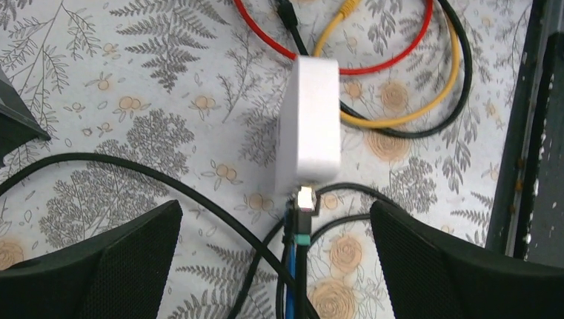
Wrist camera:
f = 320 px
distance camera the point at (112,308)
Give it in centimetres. 8.7
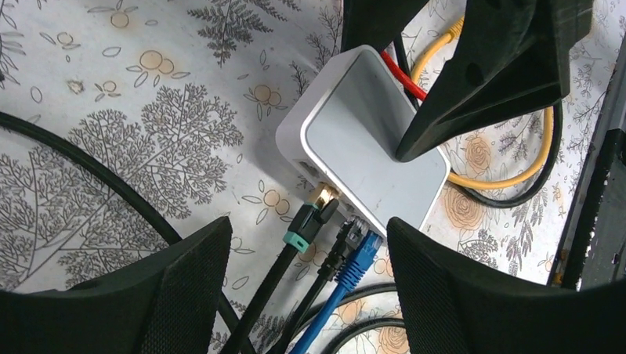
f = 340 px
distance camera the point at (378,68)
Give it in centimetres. 17.5
